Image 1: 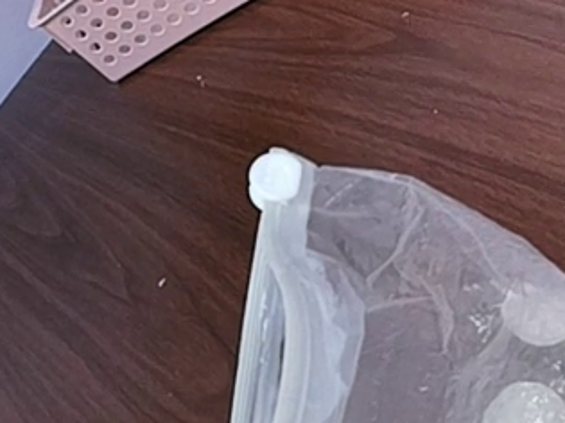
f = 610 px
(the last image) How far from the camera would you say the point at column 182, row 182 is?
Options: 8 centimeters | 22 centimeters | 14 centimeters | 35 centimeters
35 centimeters
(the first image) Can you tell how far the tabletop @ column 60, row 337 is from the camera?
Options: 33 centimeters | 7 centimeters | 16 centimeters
33 centimeters
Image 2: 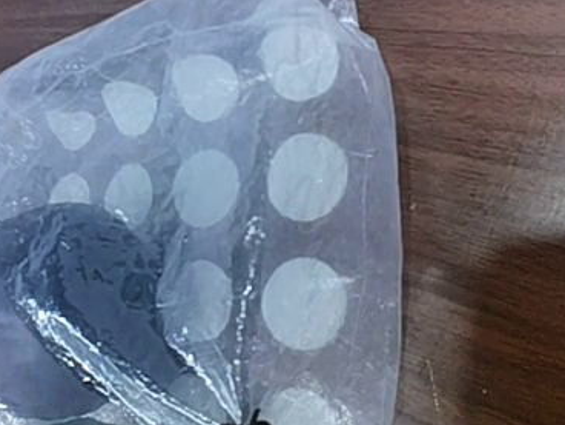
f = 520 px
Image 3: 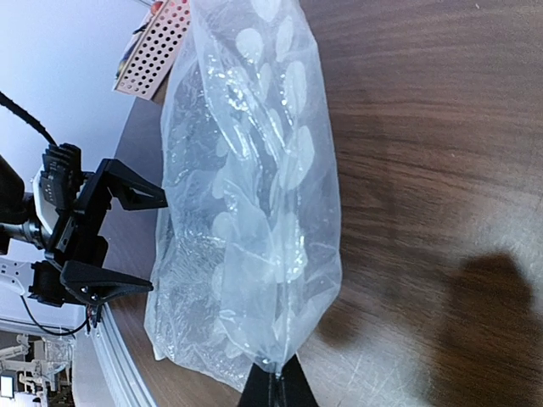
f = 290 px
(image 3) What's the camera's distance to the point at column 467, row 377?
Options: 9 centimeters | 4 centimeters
9 centimeters
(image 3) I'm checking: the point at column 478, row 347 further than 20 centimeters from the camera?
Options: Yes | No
No
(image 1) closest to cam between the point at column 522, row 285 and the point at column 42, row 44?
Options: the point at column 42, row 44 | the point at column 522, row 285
the point at column 522, row 285
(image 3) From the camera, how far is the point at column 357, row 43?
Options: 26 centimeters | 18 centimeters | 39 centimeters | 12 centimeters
18 centimeters
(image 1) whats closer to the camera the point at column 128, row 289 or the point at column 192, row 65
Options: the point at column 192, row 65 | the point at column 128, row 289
the point at column 128, row 289
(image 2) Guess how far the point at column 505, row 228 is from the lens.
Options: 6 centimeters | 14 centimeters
14 centimeters
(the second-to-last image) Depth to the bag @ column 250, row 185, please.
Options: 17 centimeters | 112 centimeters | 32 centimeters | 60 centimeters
17 centimeters
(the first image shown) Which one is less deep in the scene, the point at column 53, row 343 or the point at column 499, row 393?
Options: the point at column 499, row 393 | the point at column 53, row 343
the point at column 499, row 393
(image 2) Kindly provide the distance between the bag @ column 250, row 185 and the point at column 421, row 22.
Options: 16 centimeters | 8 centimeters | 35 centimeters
8 centimeters
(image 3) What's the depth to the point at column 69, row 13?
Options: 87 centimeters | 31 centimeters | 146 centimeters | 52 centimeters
52 centimeters
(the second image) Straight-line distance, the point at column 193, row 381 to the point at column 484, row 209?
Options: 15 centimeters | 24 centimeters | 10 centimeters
10 centimeters
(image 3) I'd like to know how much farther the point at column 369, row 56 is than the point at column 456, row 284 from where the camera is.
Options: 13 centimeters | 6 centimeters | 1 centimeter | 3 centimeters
6 centimeters
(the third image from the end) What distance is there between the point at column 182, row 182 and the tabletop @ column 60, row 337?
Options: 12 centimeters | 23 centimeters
12 centimeters
